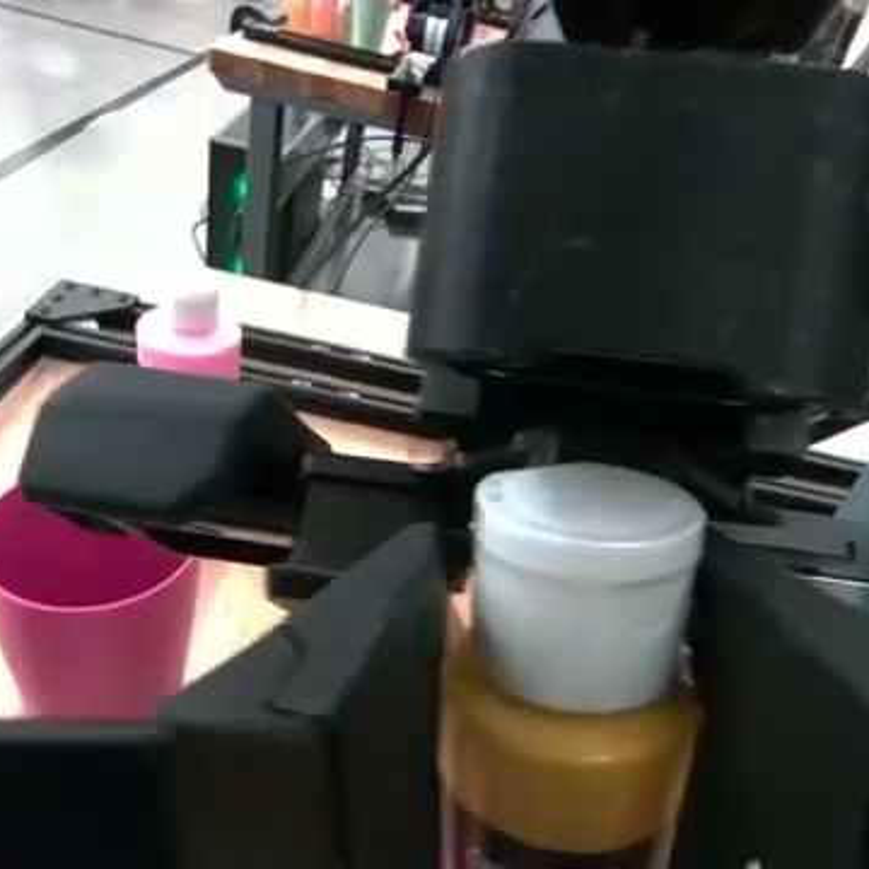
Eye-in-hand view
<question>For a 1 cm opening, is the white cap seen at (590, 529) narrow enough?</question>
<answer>Nope</answer>
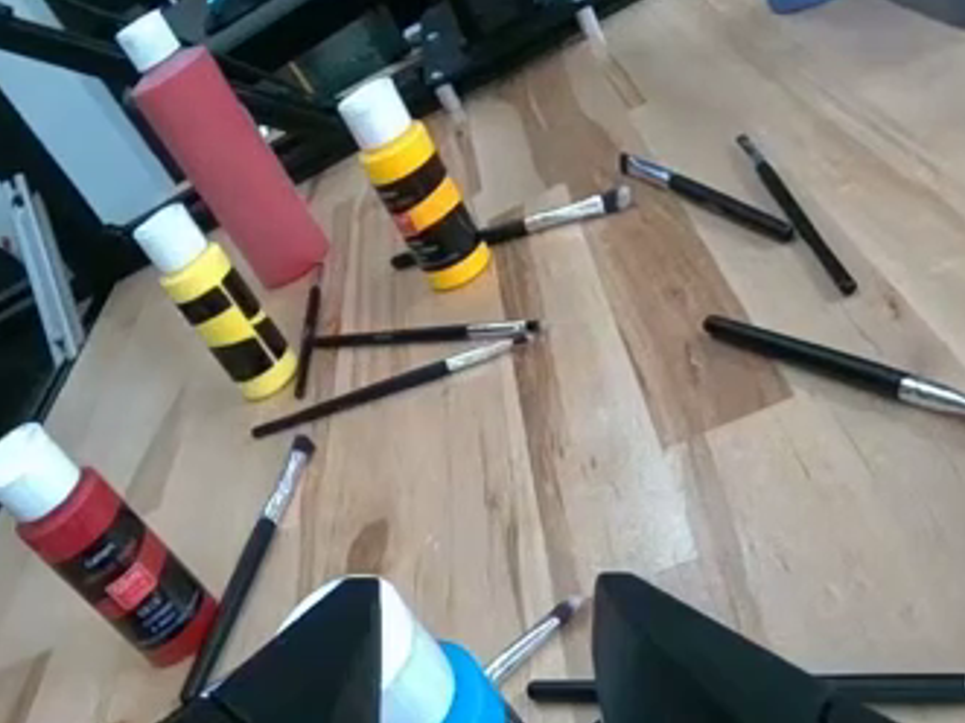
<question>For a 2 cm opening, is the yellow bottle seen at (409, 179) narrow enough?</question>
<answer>Nope</answer>
